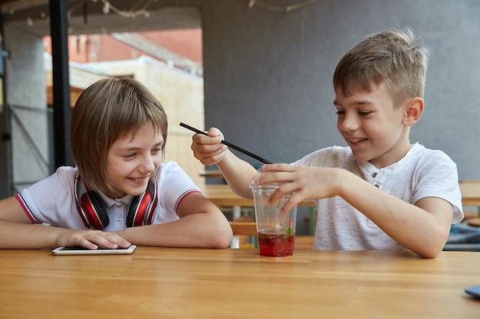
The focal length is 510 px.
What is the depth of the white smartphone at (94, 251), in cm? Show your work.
Opposite edges: (51, 251), (135, 249)
True span parallel to the image plane ~ 19.1 cm
Span in pixels = sqrt((135 - 51)**2 + (251 - 249)**2) = 84 px
Depth = focal length * true span / span in pixels = 510 * 19.1 / 84 = 116.0 cm
